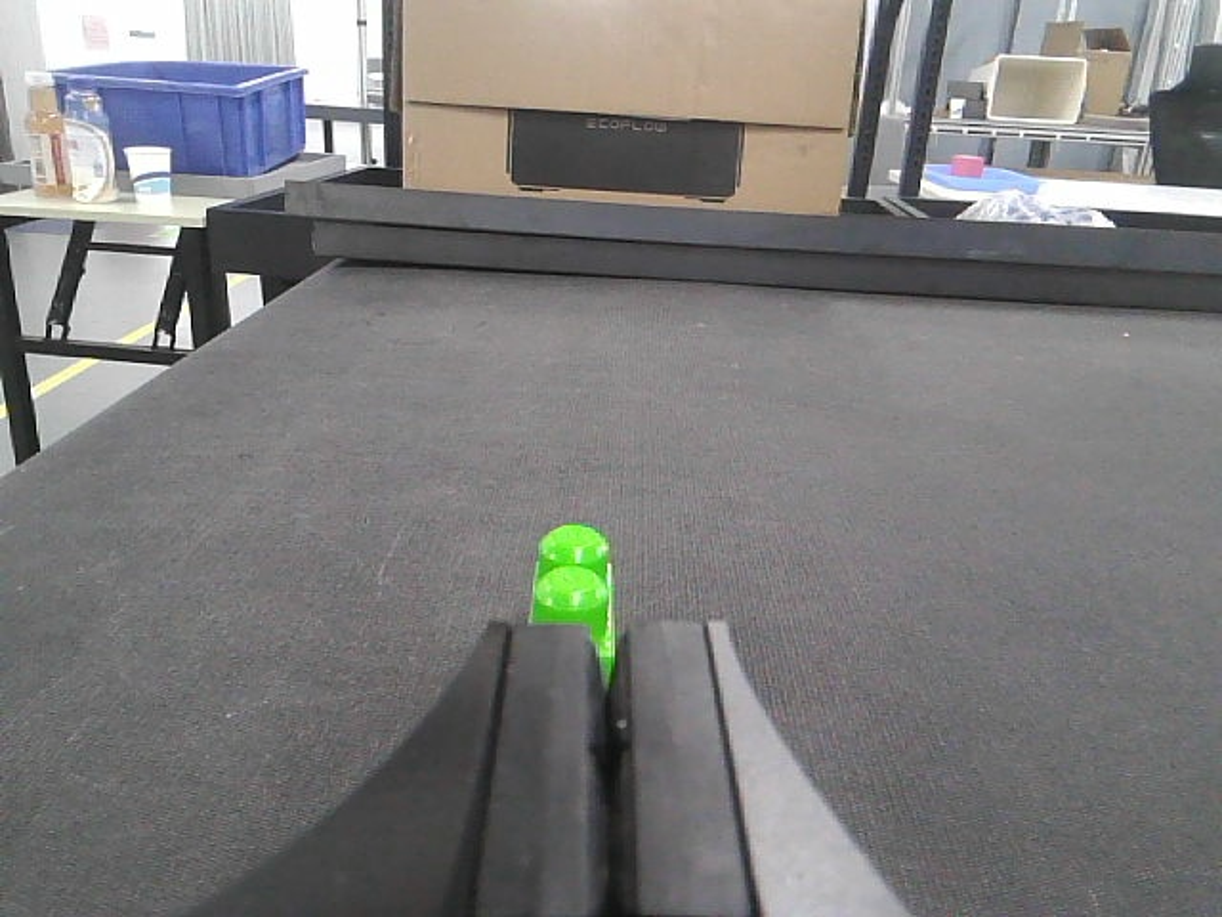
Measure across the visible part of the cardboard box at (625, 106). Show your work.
True size ≈ 44.2 cm
Edges: (405, 106), (850, 106)
Size in the image = 850 − 405 = 445 px
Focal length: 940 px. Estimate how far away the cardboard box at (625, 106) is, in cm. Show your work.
Distance = focal length × true size / size in the image = 940 × 44.2 / 445 = 93.4 cm
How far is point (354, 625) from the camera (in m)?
0.385
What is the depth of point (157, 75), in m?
1.799
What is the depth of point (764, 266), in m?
0.972
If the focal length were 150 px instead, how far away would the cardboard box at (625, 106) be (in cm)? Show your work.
Distance = focal length × true size / size in the image = 150 × 44.2 / 445 = 14.9 cm
